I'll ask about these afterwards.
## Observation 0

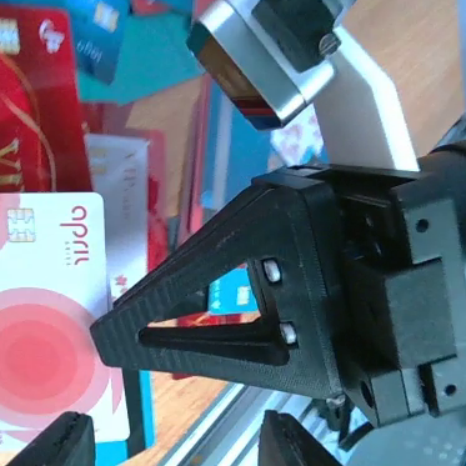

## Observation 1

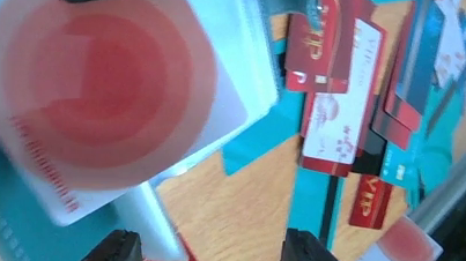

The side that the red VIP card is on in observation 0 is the left.
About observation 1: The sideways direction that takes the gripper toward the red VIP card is right.
